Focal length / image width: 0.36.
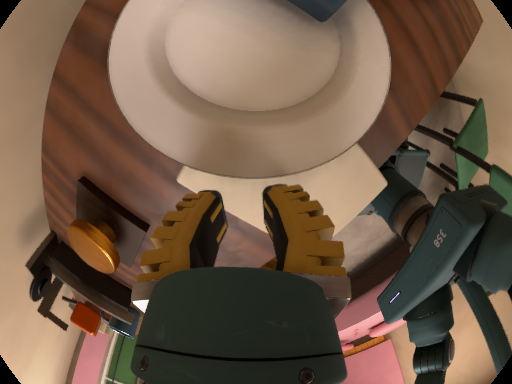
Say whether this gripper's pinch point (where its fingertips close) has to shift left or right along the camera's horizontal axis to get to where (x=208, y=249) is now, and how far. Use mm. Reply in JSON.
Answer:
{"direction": "left", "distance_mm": 18}

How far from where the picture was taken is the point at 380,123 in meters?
0.15

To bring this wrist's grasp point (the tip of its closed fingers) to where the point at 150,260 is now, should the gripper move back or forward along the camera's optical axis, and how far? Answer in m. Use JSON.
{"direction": "back", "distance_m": 0.051}

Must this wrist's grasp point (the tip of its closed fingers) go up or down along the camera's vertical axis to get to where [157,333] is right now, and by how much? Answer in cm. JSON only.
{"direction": "down", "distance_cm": 1.7}

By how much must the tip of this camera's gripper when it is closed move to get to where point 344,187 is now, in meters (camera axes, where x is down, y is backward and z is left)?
(-0.020, -0.047, -0.094)

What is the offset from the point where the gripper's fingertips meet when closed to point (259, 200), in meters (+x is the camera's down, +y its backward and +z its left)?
(-0.008, -0.052, -0.011)

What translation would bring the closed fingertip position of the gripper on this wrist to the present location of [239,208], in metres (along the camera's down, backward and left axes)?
(0.000, -0.056, 0.008)

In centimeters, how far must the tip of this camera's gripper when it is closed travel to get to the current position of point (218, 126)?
5.9

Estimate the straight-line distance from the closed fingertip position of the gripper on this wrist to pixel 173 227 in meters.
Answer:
0.05

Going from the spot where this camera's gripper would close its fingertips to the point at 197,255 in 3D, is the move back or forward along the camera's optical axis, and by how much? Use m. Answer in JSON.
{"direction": "back", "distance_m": 0.042}

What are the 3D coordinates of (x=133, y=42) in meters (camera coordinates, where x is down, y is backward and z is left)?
(-0.106, -0.078, 0.087)

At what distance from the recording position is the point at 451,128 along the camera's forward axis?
34.66 inches

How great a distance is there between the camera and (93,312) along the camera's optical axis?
0.20 m

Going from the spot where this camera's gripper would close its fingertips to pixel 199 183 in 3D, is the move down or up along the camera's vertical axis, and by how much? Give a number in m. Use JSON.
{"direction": "up", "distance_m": 0.023}

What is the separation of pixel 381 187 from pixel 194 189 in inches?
7.54

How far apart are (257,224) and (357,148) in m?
0.12

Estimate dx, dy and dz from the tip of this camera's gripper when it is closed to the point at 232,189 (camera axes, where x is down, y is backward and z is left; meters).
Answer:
(-0.018, -0.045, 0.013)

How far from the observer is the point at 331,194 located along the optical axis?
0.550 feet

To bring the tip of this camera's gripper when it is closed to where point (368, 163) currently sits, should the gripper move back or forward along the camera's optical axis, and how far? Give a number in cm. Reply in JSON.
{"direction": "forward", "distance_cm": 3.4}

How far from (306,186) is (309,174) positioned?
0.040 feet
